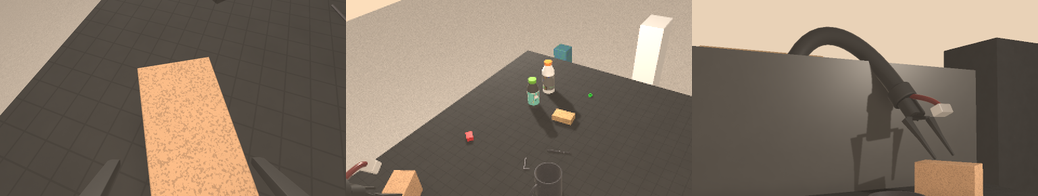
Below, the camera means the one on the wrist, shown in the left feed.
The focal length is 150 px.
Seen from the hand camera, aiming at the hex key calls for a shift up.
The horizontal offset in the image from the tool tip to the box is 0.2 inches right.
Relative to my fingers, the hex key is on my right.
Looking through the wrist camera, the vertical separation between the gripper's forward line and the box is 0.3 inches up.
